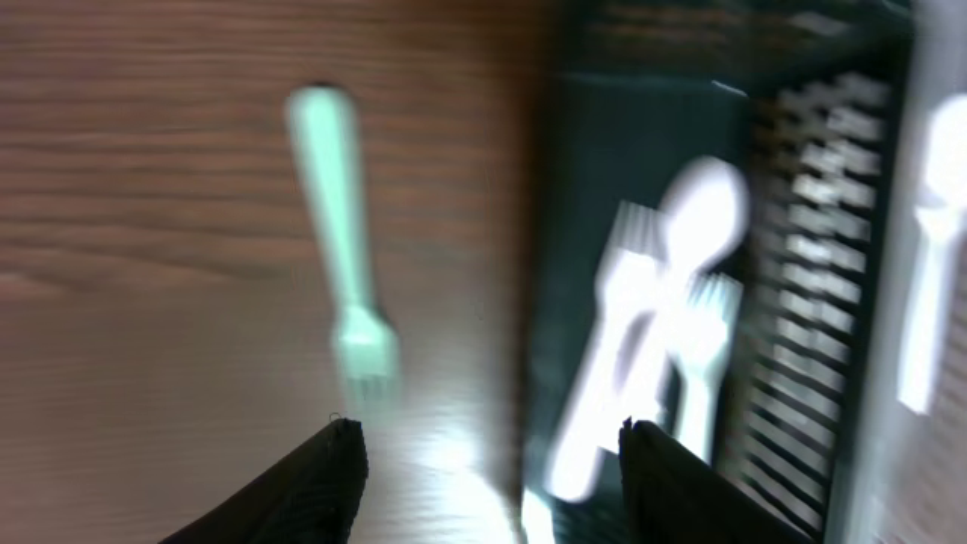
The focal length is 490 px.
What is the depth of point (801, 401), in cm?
21.6
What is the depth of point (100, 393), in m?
0.235
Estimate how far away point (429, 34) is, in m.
0.224
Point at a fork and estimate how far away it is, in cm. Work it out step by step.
Pixel: (321, 106)
Edges: (315, 88), (376, 407)
Size in the image = sqrt((376 - 315)^2 + (407 - 88)^2) = 325 px
Physical size ≈ 15.7 cm
Distance = focal length * physical size / size in the image = 490 * 15.7 / 325 = 23.7 cm
